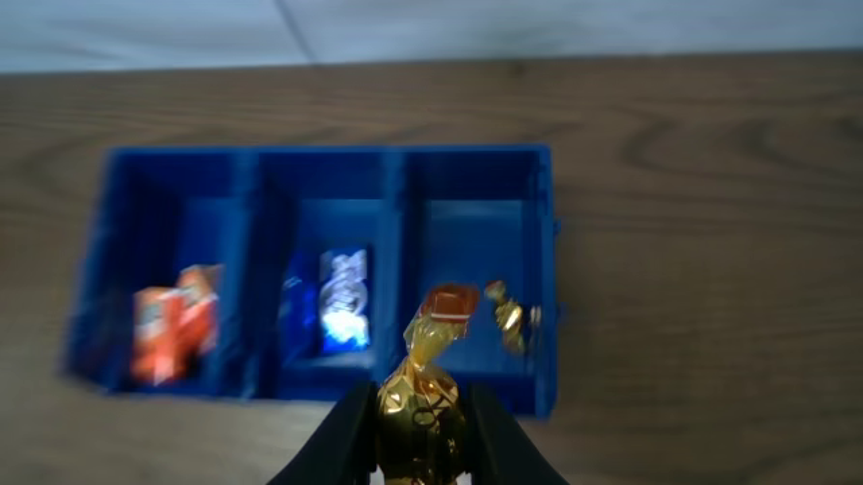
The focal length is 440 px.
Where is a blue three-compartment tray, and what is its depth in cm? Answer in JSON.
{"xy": [445, 208], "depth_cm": 35.8}
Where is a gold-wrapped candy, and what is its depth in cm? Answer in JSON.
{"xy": [421, 426], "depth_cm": 8.2}
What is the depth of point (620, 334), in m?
0.326
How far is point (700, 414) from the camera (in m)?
0.309
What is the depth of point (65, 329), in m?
0.358
